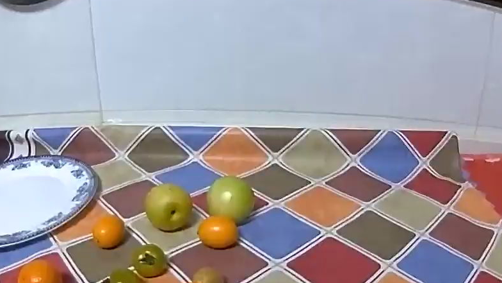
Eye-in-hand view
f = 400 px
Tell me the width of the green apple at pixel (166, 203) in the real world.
approx. 4.8 centimetres
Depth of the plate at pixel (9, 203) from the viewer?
approx. 46.4 centimetres
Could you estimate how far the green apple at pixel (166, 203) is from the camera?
approx. 39.0 centimetres
